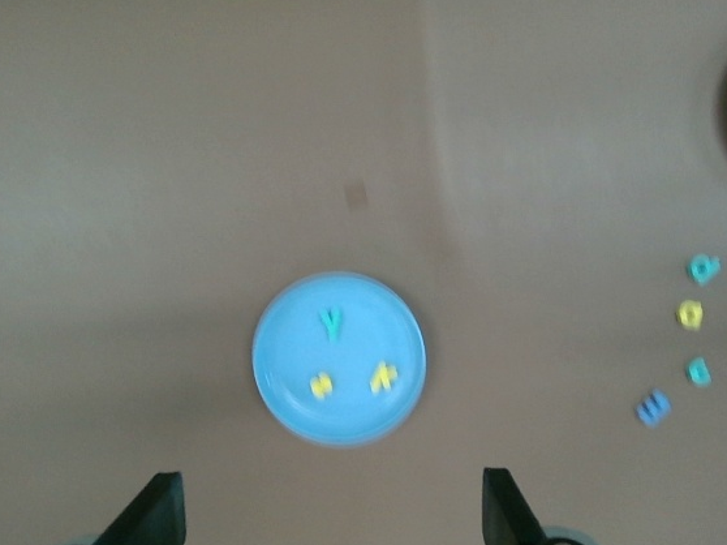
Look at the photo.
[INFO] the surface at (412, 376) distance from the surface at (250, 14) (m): 0.45
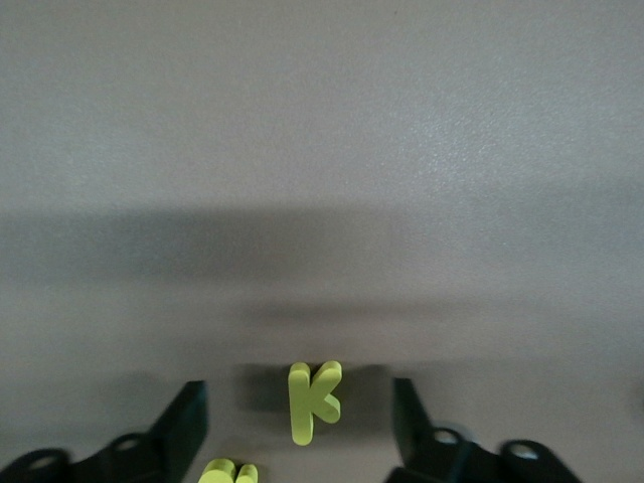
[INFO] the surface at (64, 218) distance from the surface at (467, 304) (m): 0.17
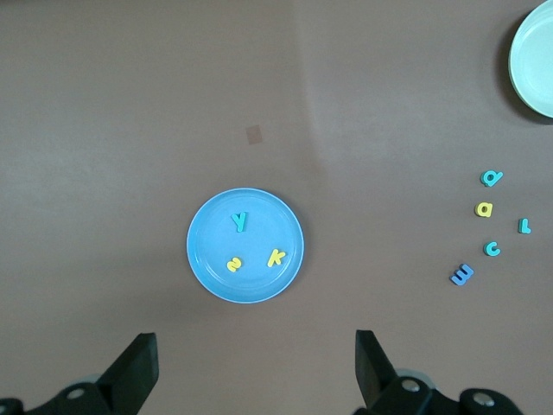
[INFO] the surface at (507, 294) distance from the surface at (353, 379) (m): 0.32
